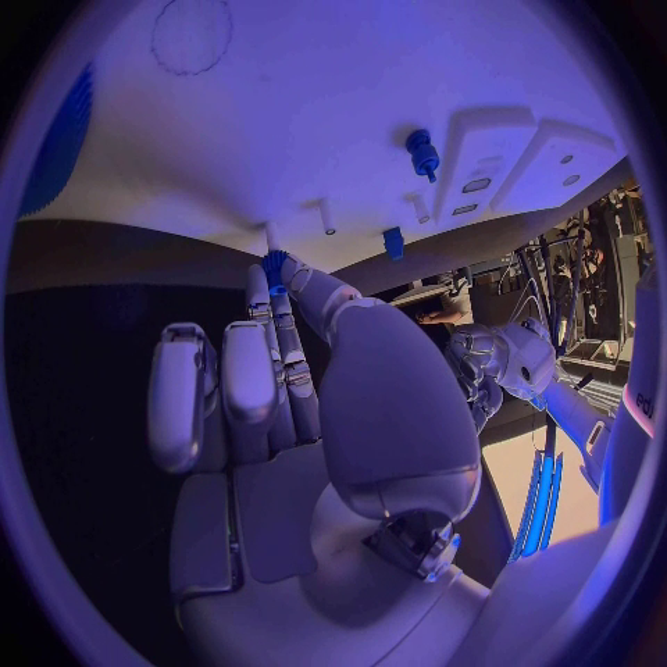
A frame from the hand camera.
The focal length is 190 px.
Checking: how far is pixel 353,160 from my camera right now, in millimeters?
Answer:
85 millimeters.
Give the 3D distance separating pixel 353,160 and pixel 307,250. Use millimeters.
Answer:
108 millimeters.
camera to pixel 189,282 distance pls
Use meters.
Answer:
0.18 meters.
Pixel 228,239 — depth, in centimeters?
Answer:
12 centimeters.
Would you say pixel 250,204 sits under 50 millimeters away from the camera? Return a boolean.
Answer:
False
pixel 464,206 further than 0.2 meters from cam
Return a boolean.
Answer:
False
